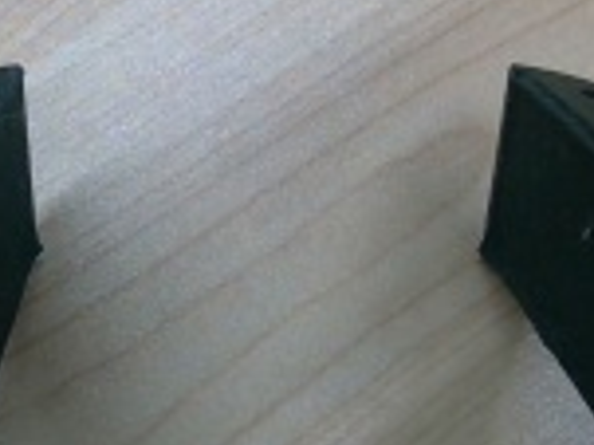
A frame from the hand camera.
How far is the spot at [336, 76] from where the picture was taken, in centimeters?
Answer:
11.8 cm
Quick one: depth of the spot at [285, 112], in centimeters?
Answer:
11.5 cm
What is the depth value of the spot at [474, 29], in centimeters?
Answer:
12.3 cm
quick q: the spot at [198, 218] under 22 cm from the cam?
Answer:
yes
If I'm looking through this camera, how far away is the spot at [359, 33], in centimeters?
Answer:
12.1 cm
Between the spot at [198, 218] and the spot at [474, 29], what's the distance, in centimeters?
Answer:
4.9 cm
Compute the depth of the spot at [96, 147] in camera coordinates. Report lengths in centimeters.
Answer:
11.0 cm
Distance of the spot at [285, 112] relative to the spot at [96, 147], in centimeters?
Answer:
2.6 cm
